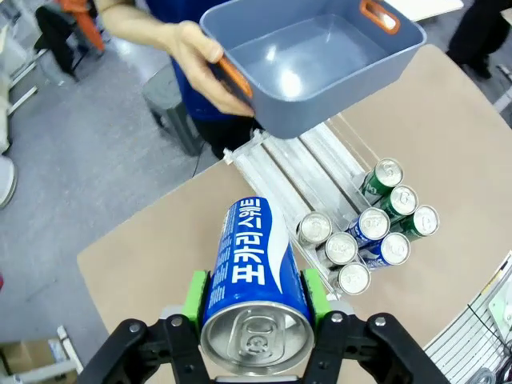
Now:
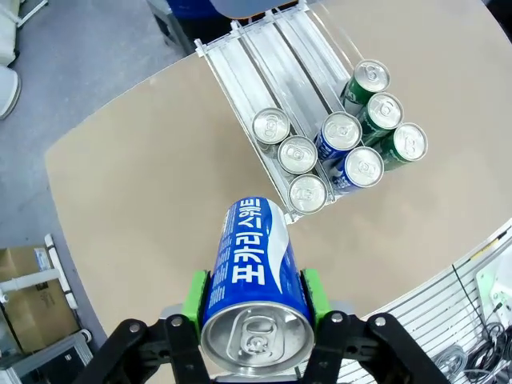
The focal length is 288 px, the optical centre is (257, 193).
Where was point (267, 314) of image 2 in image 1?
moved
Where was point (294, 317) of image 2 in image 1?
moved
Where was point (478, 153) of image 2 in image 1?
[474, 206]
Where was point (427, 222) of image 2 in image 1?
[442, 276]
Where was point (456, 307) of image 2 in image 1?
[476, 337]
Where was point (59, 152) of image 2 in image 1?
[96, 258]
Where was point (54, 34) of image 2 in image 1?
[46, 124]
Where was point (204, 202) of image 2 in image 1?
hidden
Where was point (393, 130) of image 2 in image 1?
[412, 214]
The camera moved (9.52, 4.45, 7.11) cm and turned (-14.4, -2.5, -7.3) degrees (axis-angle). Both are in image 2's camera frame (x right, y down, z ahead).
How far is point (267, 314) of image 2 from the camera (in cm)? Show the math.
Match in image 1: it moved, so can't triangulate
Depth ≈ 10.8 cm
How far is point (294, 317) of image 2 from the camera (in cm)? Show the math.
Match in image 1: it moved, so can't triangulate
Depth ≈ 10.9 cm
